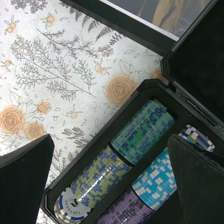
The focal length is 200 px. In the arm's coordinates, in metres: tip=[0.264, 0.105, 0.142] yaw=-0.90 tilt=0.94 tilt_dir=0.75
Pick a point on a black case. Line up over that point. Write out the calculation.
Black case: pixel (154, 86)
Going straight down, the gripper lands at: (118, 134)
Offset right in the picture: about 0.041 m
Offset up in the picture: about 0.055 m
Picture right, in the arm's axes = (cos(yaw), sin(yaw)) = (cos(-0.90), sin(-0.90)) = (0.622, -0.783)
Picture up, in the arm's axes = (-sin(yaw), cos(yaw)) = (0.783, 0.622)
Move = offset right * picture right + offset up * picture up = 0.041 * (0.622, -0.783) + 0.055 * (0.783, 0.622) = (0.069, 0.002) m
Goal = tip + move = (0.264, 0.105) + (0.069, 0.002) = (0.333, 0.107) m
Distance to move = sqrt(0.069^2 + 0.002^2) = 0.069 m
Lined up before moving (within 0.02 m)? 0.069 >= 0.02, so no
